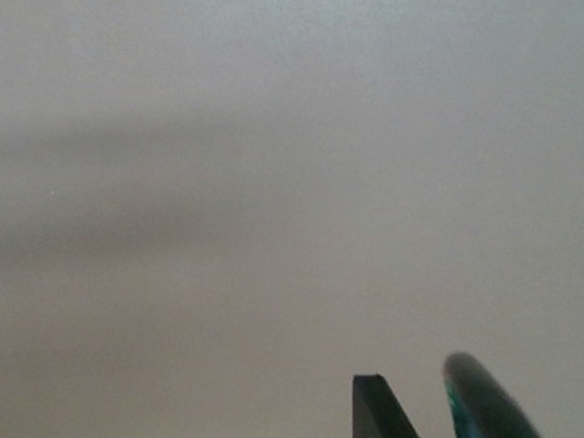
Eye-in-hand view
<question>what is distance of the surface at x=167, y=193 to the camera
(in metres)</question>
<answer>Roughly 0.602 metres from the viewpoint.</answer>
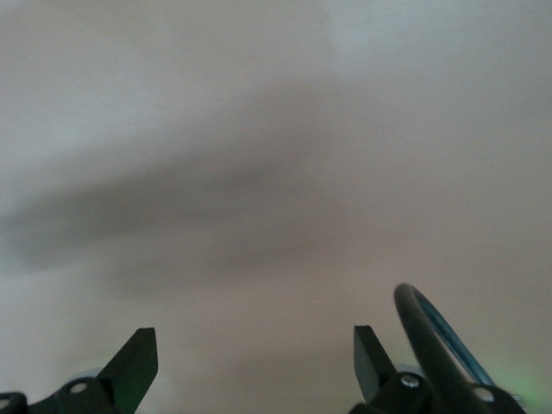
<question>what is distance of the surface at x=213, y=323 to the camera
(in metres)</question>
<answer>Roughly 0.631 metres from the viewpoint.</answer>
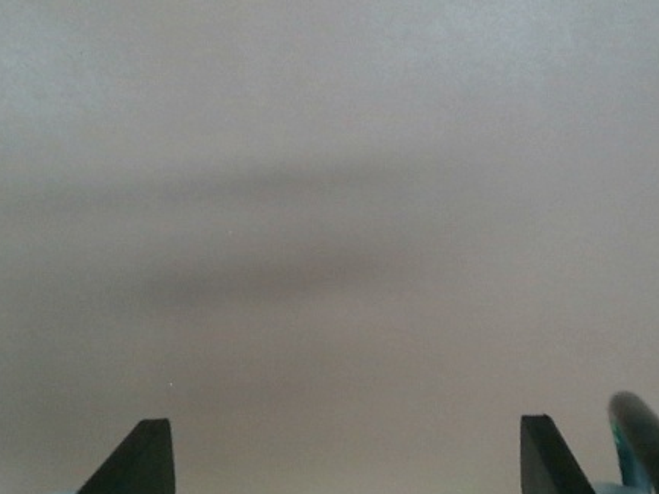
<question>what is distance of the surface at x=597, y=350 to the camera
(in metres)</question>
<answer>Roughly 0.611 metres from the viewpoint.</answer>
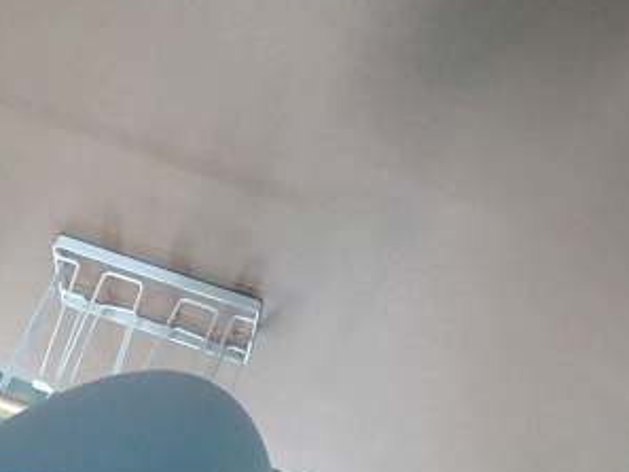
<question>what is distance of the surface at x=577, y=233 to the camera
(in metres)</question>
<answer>Roughly 0.605 metres from the viewpoint.</answer>
